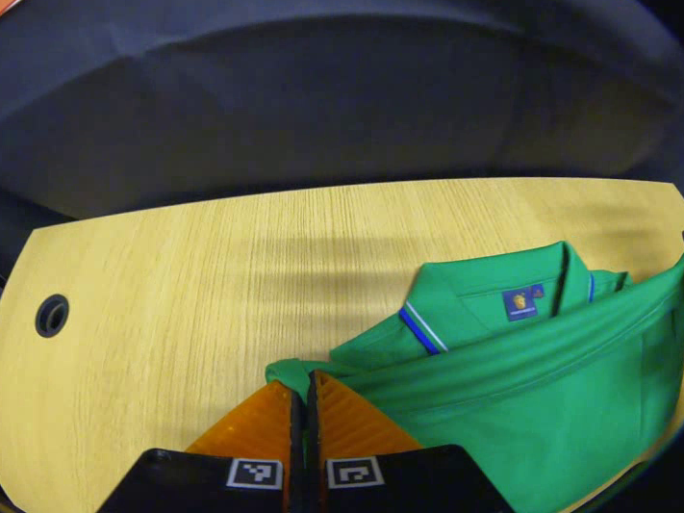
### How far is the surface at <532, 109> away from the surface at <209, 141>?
Estimated: 29.2 cm.

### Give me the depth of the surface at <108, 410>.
15.4 cm from the camera.

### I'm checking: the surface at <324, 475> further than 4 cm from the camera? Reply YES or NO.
YES.

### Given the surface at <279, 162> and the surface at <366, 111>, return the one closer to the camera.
The surface at <366, 111>.

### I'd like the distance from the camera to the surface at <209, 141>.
22.5 cm from the camera.

